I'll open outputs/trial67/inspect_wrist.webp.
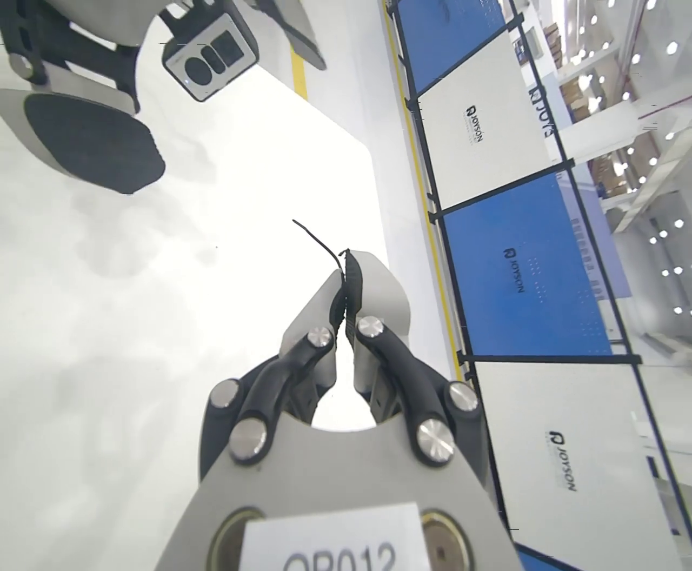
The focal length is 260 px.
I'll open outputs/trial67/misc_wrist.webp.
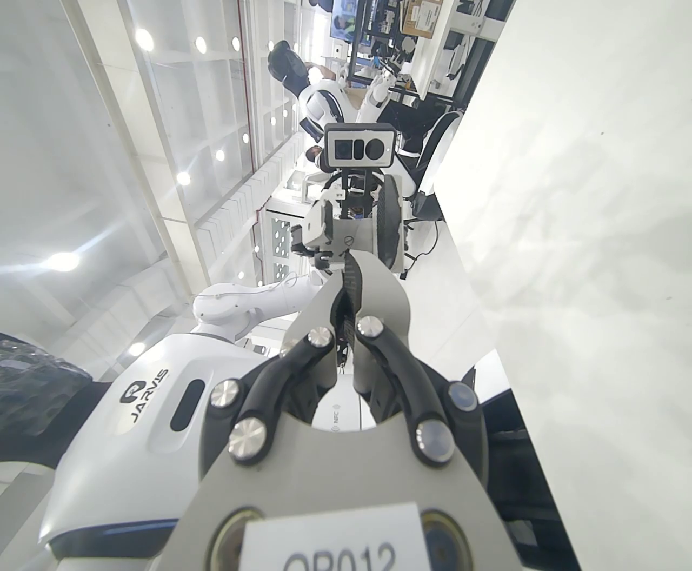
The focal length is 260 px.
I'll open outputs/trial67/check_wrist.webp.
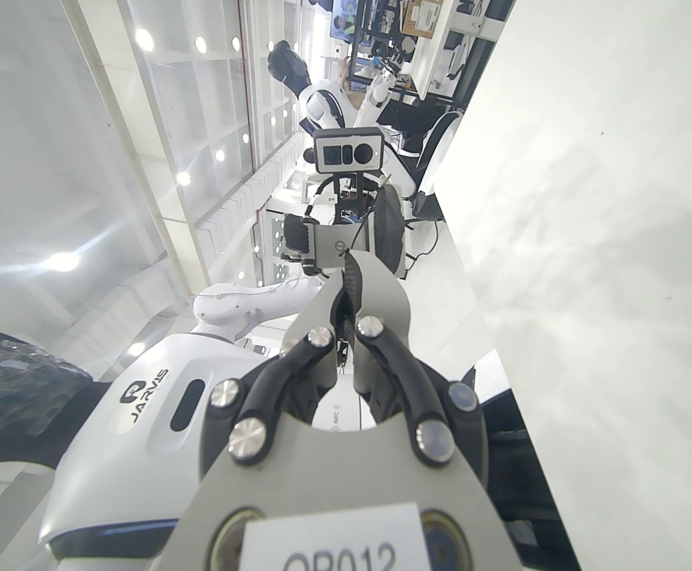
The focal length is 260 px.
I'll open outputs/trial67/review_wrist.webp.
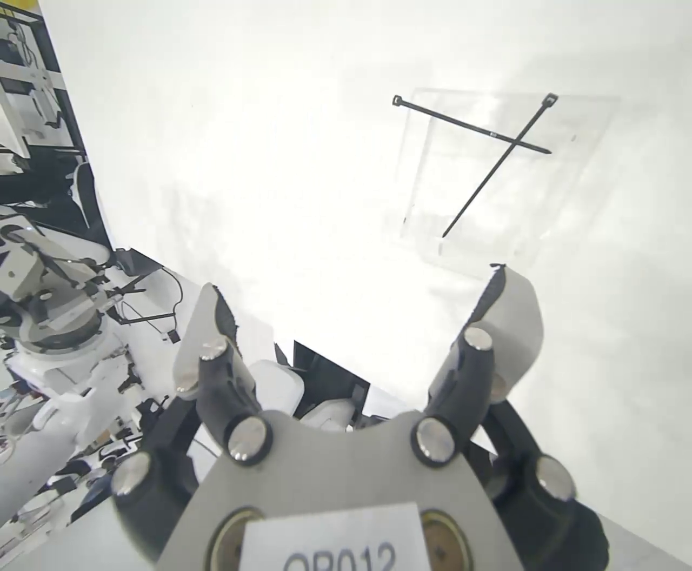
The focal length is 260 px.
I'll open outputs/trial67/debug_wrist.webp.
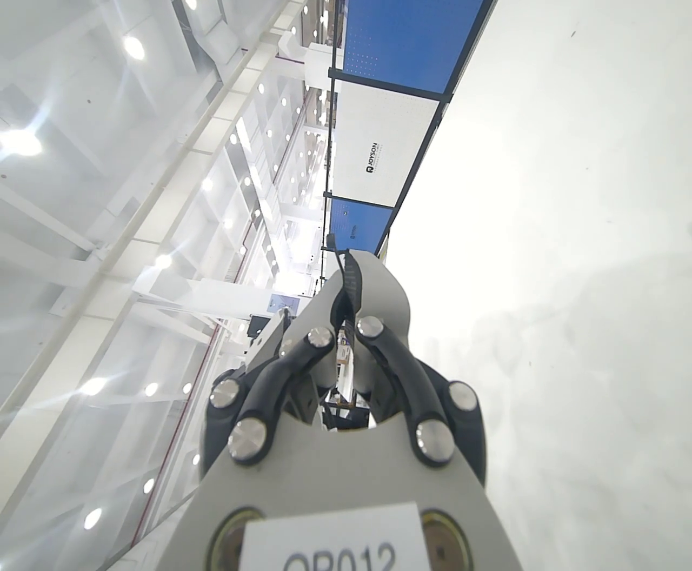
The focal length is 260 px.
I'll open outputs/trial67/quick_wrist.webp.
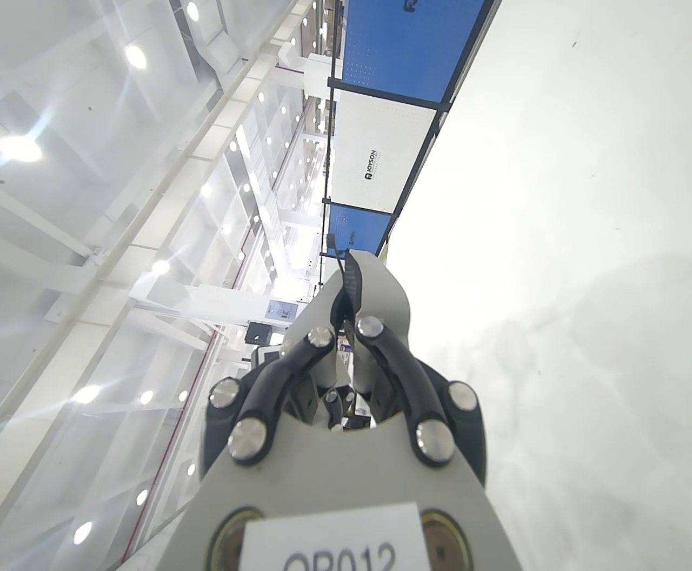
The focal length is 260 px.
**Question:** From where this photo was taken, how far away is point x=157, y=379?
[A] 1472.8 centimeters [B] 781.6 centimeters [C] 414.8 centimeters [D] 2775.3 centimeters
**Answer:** C

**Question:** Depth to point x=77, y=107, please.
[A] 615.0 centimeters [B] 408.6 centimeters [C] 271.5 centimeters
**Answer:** C

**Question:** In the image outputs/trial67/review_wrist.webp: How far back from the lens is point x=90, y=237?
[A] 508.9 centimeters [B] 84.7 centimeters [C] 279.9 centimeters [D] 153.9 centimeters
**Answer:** D

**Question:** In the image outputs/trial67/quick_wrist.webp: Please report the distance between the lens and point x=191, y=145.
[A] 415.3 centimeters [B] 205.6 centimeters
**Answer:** A

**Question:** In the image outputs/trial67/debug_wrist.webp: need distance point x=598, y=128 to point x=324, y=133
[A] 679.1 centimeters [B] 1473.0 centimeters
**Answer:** A

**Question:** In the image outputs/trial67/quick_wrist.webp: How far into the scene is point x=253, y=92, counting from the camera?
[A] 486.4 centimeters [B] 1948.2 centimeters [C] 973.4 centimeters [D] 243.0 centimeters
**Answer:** A

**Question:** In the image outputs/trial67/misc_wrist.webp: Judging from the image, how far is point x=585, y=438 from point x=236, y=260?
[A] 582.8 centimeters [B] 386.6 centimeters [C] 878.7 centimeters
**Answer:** A

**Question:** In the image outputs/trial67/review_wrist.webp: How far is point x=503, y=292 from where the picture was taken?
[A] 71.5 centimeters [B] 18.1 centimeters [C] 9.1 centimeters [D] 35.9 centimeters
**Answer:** C

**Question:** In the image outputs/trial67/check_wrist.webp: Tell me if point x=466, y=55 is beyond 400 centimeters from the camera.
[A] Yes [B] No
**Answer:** B

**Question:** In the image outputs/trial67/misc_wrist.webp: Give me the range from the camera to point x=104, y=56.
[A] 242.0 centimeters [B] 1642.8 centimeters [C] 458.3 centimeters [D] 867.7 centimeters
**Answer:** A

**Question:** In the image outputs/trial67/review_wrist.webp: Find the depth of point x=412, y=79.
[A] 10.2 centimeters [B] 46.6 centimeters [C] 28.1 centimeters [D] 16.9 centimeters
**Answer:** D

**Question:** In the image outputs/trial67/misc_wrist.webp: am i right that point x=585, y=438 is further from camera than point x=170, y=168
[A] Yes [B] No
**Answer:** B

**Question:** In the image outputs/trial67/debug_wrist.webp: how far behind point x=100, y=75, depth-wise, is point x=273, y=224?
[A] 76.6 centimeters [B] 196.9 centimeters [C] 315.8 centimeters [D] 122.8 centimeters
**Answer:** C

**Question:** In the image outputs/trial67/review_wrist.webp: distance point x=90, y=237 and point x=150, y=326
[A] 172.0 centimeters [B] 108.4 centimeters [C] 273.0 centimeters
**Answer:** A

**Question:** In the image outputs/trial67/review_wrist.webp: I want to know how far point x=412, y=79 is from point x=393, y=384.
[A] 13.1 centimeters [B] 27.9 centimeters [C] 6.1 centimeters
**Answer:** B

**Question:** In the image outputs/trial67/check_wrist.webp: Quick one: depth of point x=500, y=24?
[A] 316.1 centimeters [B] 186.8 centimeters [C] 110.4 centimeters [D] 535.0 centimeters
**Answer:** C

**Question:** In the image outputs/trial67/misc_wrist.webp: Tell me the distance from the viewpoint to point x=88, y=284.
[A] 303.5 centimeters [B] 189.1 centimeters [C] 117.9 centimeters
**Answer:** A

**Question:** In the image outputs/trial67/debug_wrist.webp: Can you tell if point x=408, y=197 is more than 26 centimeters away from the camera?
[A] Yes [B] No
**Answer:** A

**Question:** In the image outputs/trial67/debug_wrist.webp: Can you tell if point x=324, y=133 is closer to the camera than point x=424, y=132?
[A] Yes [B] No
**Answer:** B

